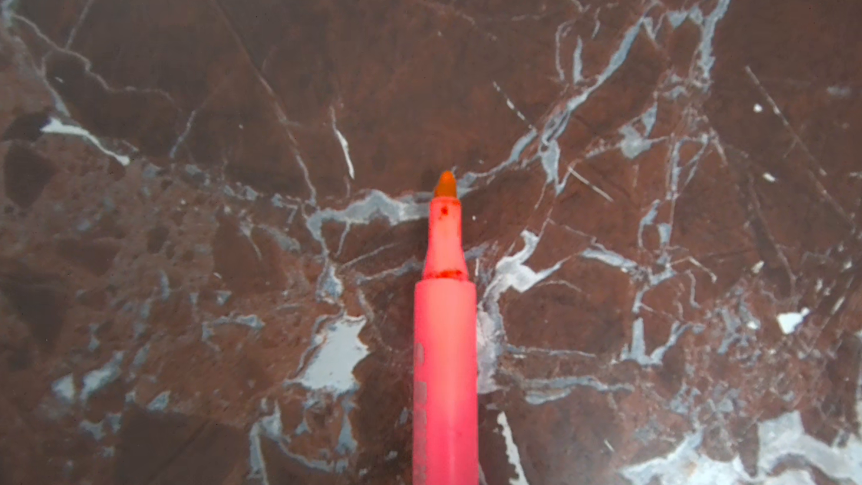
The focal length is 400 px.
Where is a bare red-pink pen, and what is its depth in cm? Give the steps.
Location: (445, 431)
Endpoints: (413, 412), (476, 412)
Span in pixels = 476 - 413 = 63 px
Real span: about 1.4 cm
Depth = focal length * real span / span in pixels = 400 * 1.4 / 63 = 8.9 cm
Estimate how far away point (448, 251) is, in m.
0.093
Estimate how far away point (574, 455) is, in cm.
10.0
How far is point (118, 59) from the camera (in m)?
0.113
